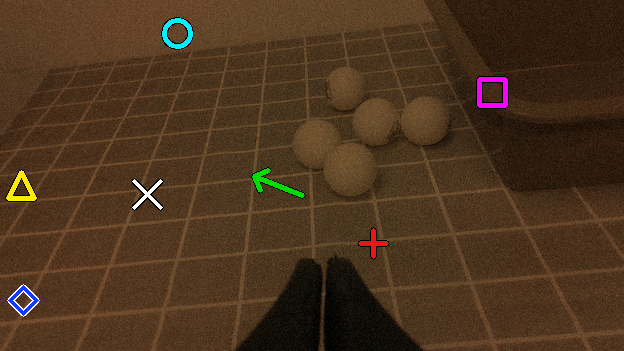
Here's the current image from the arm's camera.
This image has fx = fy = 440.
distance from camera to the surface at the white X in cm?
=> ~35.1cm
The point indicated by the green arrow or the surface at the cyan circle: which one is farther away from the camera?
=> the surface at the cyan circle
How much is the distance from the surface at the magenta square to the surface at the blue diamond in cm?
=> ~32.2cm
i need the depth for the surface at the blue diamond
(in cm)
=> ~28.4cm
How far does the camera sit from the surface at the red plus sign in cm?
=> ~29.9cm
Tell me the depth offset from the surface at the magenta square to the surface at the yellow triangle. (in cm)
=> ~10.8cm
